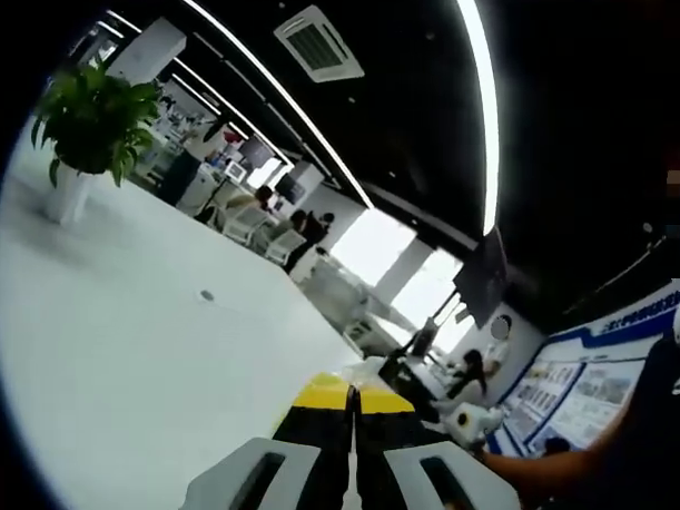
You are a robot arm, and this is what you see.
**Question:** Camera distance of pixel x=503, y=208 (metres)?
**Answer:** 2.63

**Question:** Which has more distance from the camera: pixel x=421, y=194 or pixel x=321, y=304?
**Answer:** pixel x=421, y=194

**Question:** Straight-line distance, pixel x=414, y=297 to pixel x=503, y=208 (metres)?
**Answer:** 2.88

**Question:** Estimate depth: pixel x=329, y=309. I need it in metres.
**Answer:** 1.75

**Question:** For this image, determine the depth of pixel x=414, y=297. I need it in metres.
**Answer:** 4.94

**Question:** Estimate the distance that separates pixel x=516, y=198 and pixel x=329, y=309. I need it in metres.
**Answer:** 2.60

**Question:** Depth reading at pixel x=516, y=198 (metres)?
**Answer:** 2.28

